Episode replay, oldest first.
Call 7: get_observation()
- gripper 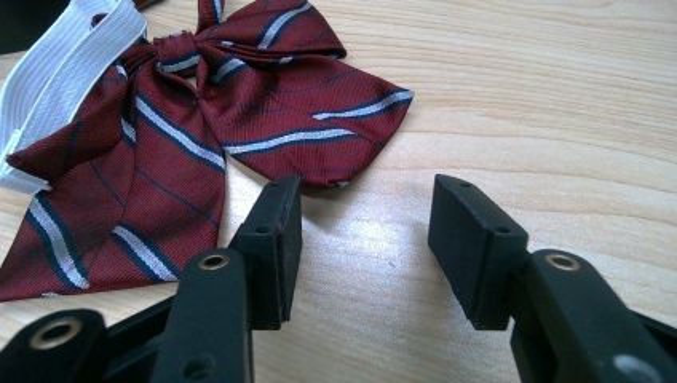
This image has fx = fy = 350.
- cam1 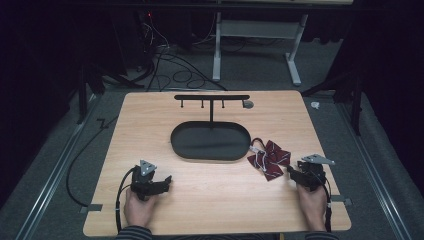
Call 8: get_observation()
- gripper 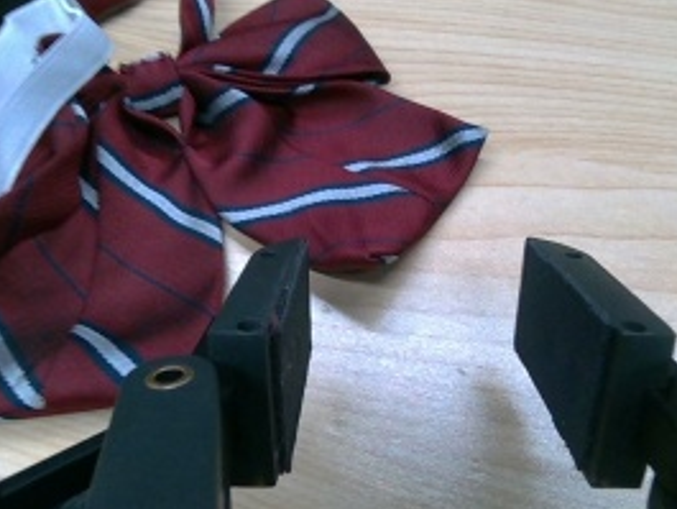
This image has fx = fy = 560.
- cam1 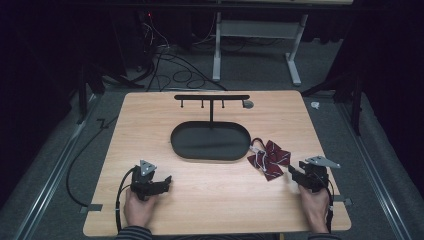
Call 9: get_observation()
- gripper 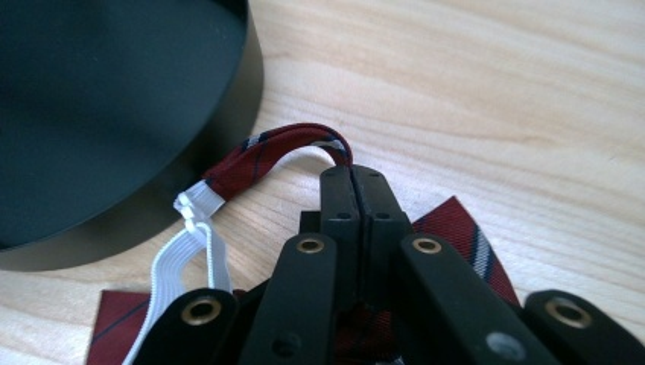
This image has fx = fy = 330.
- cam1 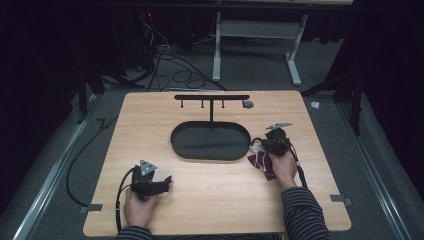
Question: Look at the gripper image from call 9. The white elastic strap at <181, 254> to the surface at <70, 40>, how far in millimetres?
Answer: ~131 millimeters

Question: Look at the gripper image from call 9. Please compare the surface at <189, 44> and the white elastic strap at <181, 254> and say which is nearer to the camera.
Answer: The nearer one is the white elastic strap at <181, 254>.

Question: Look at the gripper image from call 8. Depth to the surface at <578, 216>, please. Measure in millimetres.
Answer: Its depth is about 141 millimeters.

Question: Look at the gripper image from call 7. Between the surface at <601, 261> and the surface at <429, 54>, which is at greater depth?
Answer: The surface at <429, 54> lies farther out.

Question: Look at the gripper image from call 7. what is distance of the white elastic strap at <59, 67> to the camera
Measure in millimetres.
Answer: It's about 112 millimeters away.

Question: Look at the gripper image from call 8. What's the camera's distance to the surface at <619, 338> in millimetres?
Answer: The surface at <619, 338> sits about 67 millimeters away.

